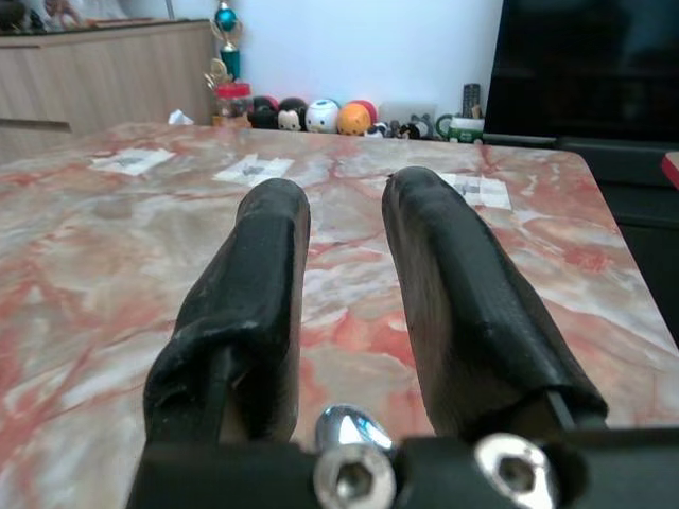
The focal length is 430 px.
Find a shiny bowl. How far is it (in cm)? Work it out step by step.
Pixel: (354, 428)
Edges: (315, 428), (382, 427)
Apparent span = √((382 - 315)² + (428 - 427)²) = 67 px
Physical span ≈ 3.9 cm
Depth = focal length · physical span / apparent span = 430 · 3.9 / 67 = 25.0 cm
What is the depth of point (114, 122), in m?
1.044
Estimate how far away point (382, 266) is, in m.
0.403
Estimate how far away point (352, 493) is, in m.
0.053
